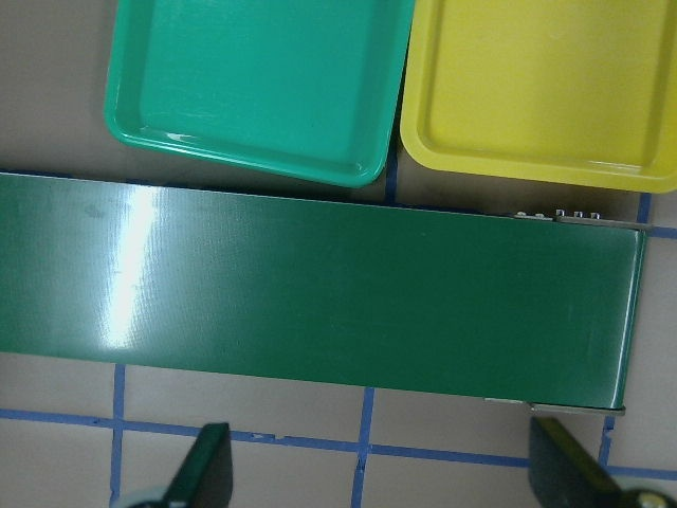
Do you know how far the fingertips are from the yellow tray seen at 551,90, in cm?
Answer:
Approximately 39.2 cm.
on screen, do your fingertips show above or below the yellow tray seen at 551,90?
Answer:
Below.
